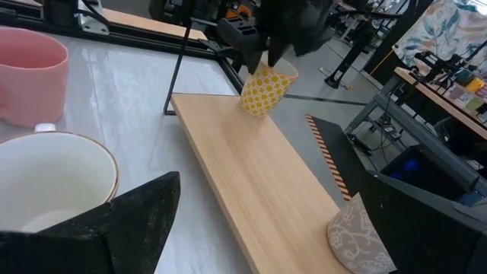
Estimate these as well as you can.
To put a marker next to the pink mug at (33,53) on the side nearest the yellow patterned mug at (268,84), should it go on the right or left of the pink mug at (33,53) in the photo?
right
From the camera's view, a person staring at the pink mug at (33,53) hears 'look at the yellow patterned mug at (268,84)'. Which way do they turn, right or left?
right
